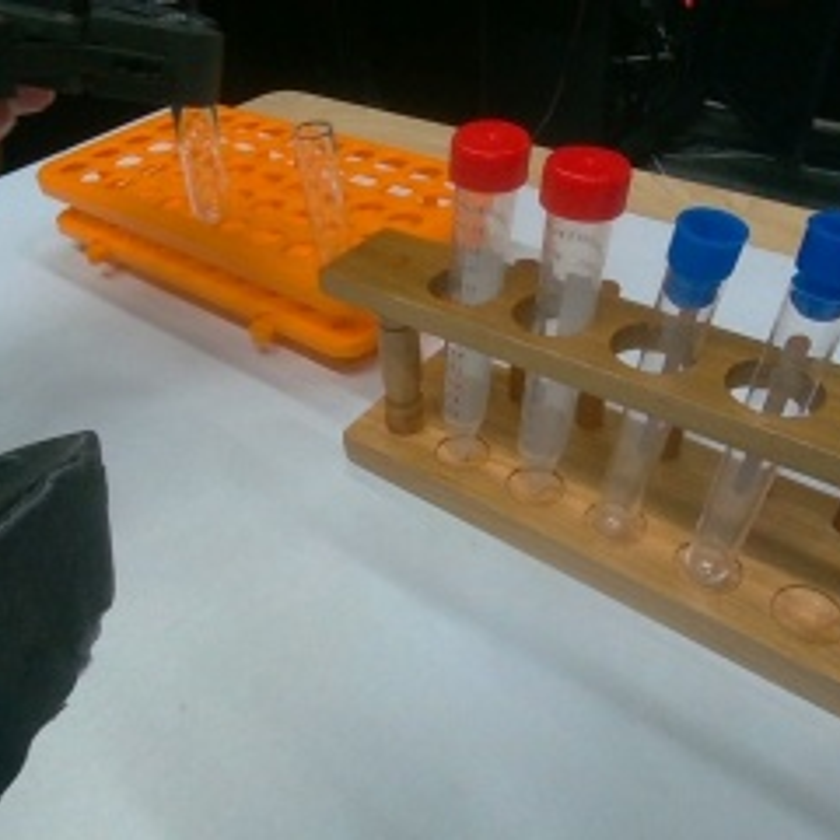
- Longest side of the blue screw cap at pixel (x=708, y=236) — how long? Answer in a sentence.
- The true length of the blue screw cap at pixel (x=708, y=236), not its pixel size, is 0.022 m.
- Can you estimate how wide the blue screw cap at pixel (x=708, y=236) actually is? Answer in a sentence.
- The real-world width of the blue screw cap at pixel (x=708, y=236) is close to 0.015 m.
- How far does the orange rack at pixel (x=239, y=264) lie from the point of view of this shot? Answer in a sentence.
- The orange rack at pixel (x=239, y=264) is at a depth of 0.336 m.
